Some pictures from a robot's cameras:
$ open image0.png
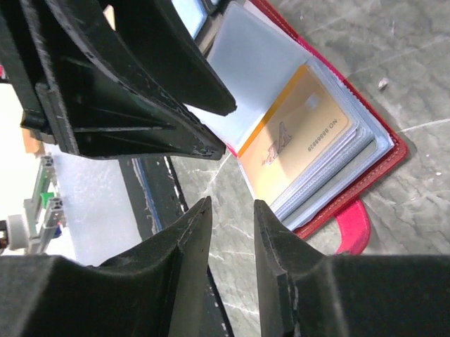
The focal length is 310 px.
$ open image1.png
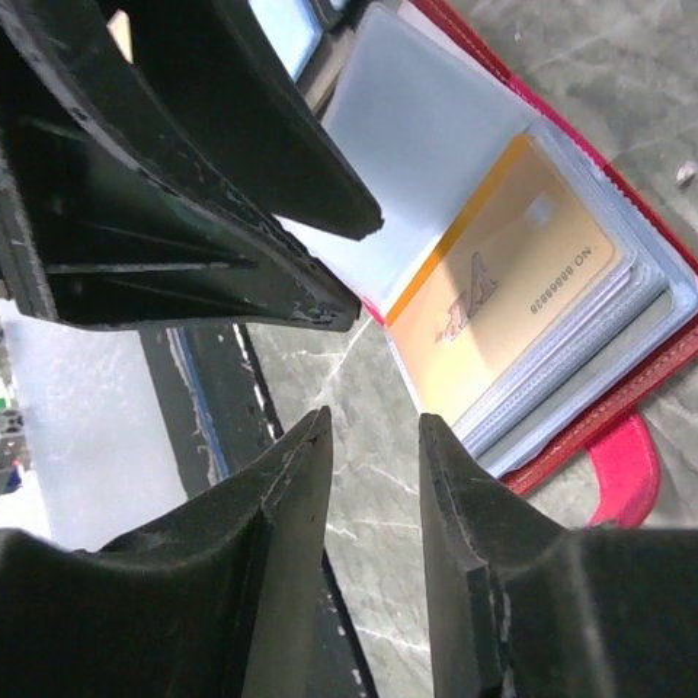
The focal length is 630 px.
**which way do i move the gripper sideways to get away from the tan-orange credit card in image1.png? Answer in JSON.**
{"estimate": "left"}

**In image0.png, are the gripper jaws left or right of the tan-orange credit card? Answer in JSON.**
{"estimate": "left"}

